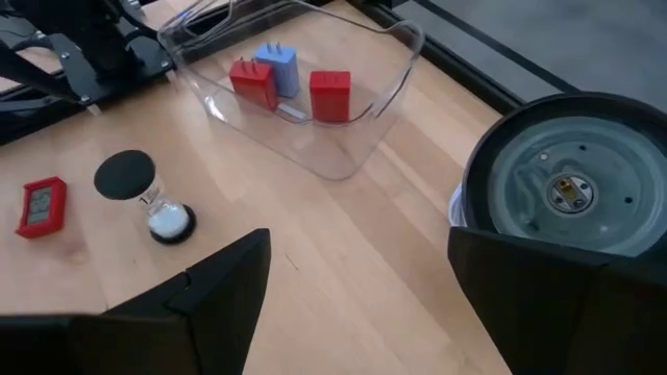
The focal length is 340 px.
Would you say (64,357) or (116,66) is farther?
(116,66)

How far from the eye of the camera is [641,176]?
19.8 cm

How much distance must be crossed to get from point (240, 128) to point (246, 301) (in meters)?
0.366

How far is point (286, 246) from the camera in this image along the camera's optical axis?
1.114ft

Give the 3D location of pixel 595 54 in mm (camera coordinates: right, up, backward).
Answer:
(1358, 689, -1730)

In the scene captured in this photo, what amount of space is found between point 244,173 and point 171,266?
0.123 meters

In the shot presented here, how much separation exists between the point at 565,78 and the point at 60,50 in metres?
1.959

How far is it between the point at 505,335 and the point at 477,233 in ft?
0.083

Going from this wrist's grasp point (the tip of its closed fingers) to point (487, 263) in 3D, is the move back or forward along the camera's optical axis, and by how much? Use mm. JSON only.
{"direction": "back", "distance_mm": 24}

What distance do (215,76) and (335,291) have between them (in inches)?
13.60

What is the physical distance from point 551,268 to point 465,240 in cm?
2.9

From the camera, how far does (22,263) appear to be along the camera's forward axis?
1.108 feet

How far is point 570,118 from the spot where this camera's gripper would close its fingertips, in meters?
0.182

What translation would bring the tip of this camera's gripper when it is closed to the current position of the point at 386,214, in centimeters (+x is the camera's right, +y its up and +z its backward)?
(4.5, -0.9, -24.6)

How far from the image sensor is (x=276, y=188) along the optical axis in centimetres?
37.6

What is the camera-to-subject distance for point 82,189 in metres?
0.383

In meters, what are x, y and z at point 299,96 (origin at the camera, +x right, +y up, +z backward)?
(-0.045, 0.122, -0.450)

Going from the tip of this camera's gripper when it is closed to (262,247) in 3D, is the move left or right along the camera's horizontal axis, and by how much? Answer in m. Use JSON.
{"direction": "left", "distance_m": 0.031}

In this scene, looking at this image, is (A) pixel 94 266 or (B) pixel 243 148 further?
(B) pixel 243 148

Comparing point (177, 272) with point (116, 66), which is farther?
point (116, 66)

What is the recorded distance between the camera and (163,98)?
0.457 meters

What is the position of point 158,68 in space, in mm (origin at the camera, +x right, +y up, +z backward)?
(-236, 162, -453)

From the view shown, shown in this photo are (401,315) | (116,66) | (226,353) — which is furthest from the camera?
(116,66)

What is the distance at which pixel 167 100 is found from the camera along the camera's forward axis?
0.455m

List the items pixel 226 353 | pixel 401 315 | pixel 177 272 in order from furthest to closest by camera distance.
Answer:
1. pixel 177 272
2. pixel 401 315
3. pixel 226 353

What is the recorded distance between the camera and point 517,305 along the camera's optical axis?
74 mm

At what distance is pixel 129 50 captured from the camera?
0.451 m
